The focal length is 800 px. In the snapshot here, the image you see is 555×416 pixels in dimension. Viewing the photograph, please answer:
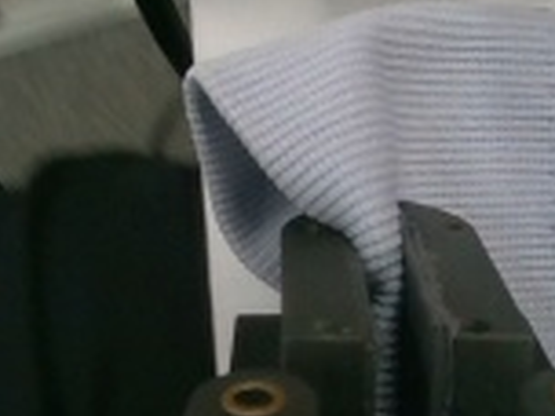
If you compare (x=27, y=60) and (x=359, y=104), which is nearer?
(x=359, y=104)

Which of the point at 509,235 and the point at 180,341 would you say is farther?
the point at 180,341

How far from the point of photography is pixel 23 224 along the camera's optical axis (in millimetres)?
285

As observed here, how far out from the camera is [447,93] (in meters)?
0.10

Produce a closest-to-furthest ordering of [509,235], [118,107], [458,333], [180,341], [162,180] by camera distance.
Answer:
[458,333] < [509,235] < [180,341] < [162,180] < [118,107]

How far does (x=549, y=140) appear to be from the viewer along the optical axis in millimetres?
102

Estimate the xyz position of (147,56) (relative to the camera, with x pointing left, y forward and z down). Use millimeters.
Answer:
(185, 1149, -217)

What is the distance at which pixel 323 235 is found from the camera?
0.10 metres

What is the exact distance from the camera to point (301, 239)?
94 mm

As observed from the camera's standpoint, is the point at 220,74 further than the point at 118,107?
No

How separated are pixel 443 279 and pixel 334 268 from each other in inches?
0.52

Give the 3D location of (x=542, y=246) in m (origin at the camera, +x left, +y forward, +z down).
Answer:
(-0.034, 0.100, 0.005)

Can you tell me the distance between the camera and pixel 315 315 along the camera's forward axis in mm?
77

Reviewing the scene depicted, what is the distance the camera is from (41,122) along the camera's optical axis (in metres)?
1.13

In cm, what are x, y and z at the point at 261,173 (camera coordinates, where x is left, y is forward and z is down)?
(0.2, 10.2, -0.4)

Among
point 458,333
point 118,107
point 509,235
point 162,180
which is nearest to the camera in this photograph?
point 458,333

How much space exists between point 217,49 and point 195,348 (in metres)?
0.10

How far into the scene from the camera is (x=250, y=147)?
100mm

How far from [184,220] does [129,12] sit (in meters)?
0.98

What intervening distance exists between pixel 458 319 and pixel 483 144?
0.04 metres

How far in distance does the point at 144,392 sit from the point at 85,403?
0.060ft

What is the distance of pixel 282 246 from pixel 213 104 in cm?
2.3

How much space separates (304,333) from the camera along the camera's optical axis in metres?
0.07
